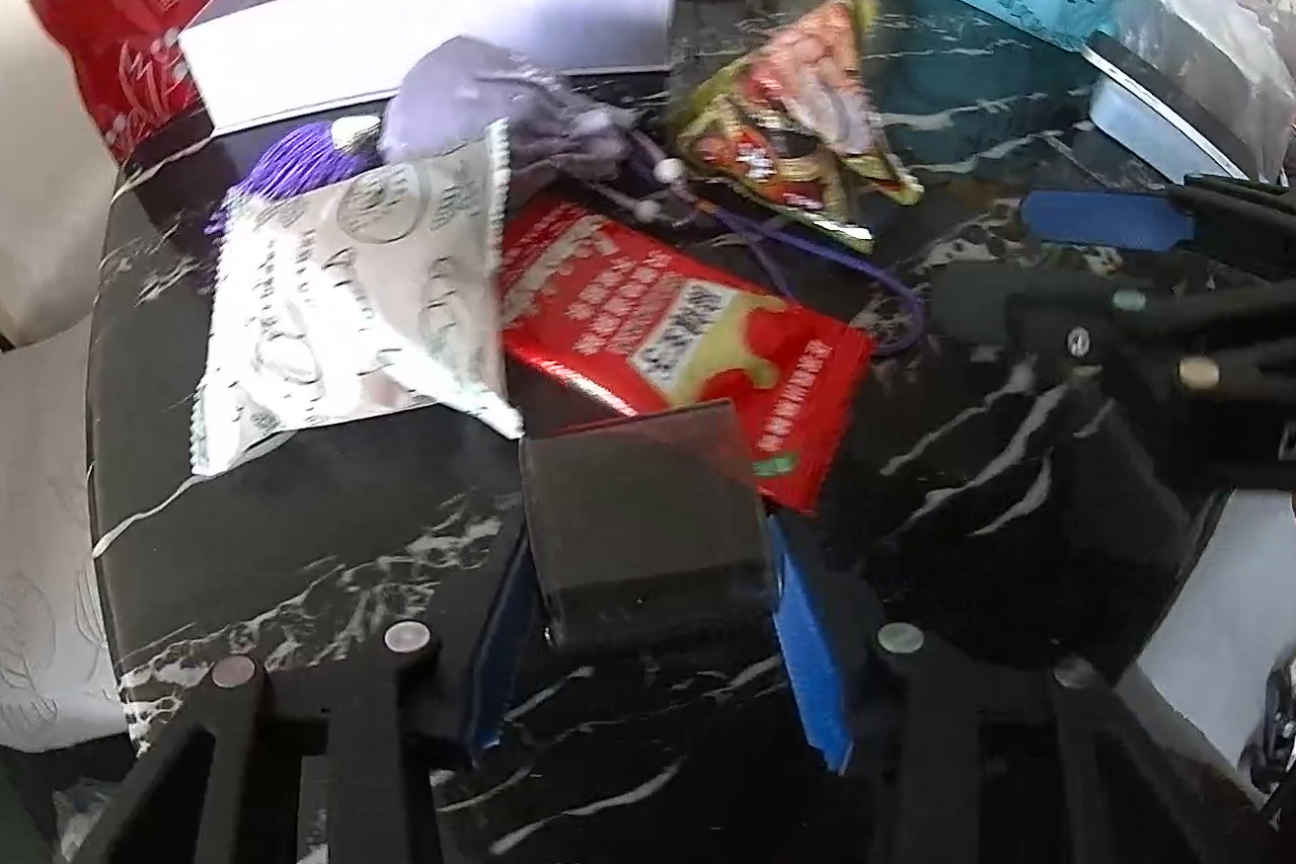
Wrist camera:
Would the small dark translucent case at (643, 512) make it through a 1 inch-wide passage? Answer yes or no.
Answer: No
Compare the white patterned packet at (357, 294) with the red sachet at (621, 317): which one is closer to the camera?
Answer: white patterned packet
